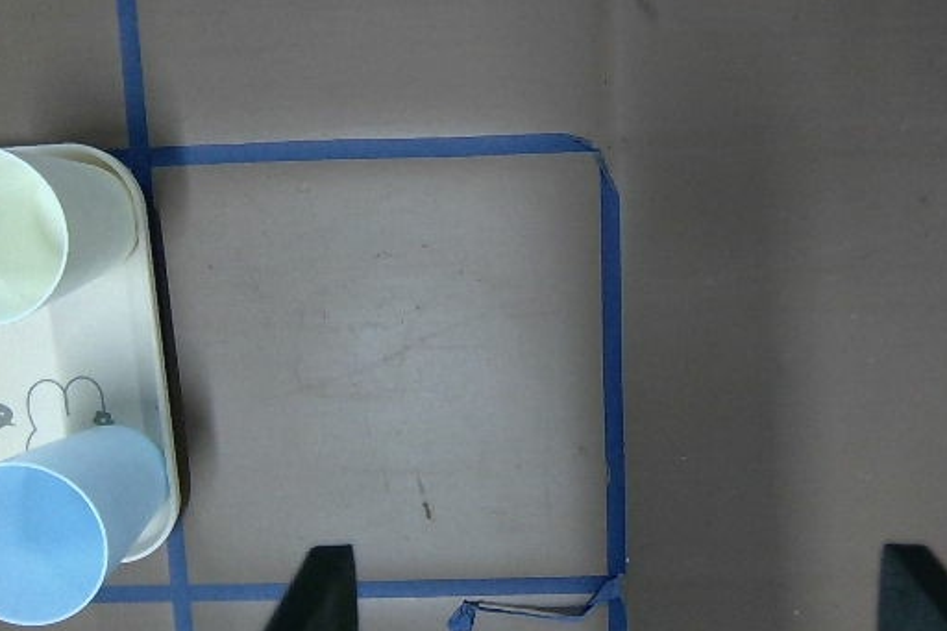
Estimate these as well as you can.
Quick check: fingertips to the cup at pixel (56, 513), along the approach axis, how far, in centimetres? About 26.7 centimetres.
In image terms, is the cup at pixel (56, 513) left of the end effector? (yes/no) yes
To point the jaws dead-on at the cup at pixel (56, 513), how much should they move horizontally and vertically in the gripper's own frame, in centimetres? 27.3 centimetres to the left, then 10.7 centimetres down.
